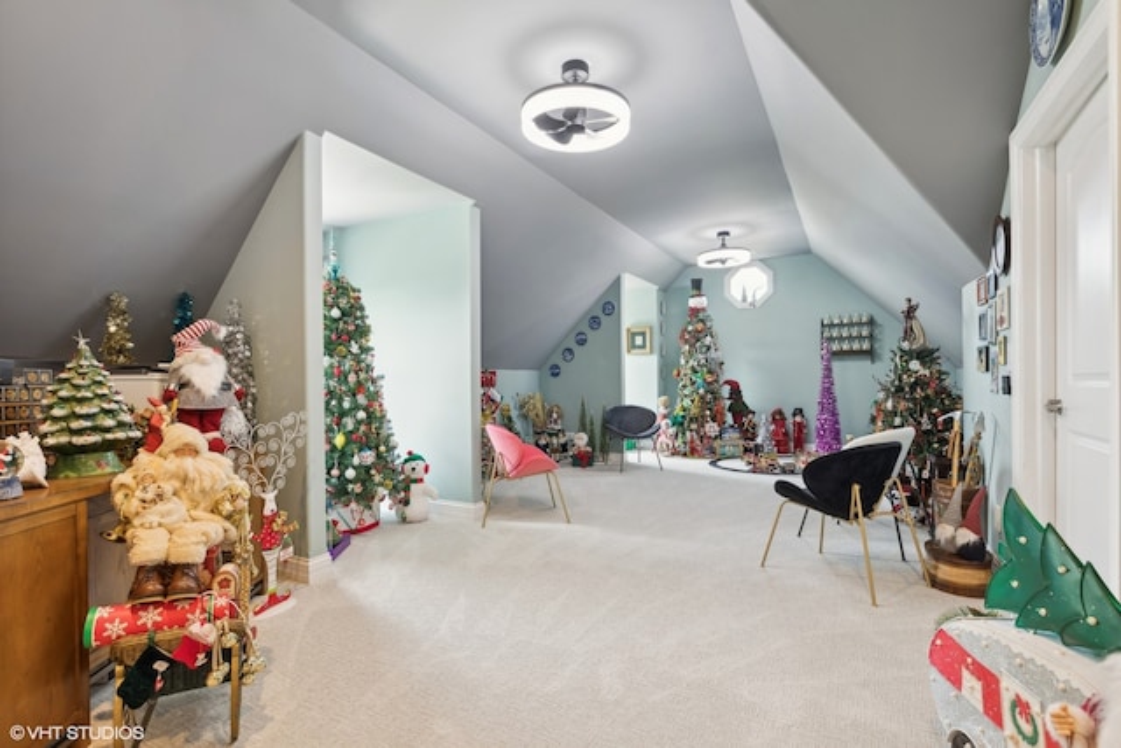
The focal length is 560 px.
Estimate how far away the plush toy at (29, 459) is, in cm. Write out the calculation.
Endpoints: (19, 432), (40, 487)
Actual span ~ 19.7 cm
Span in pixels = sqrt((40 - 19)**2 + (487 - 432)**2) = 59 px
Distance = focal length * actual span / span in pixels = 560 * 19.7 / 59 = 187.0 cm
